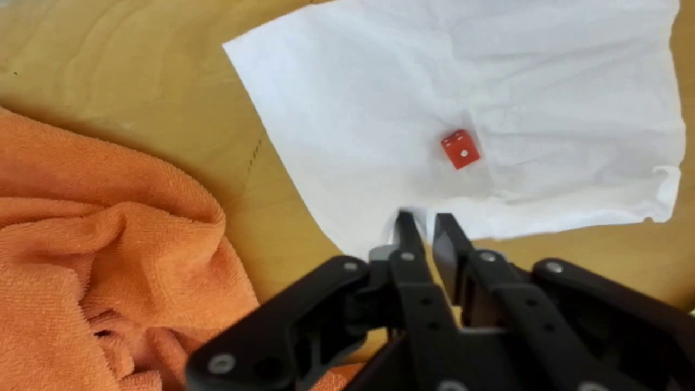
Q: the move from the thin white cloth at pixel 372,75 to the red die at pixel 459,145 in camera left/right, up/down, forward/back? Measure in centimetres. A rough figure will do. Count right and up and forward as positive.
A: [5, -4, 1]
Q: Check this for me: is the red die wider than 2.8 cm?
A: no
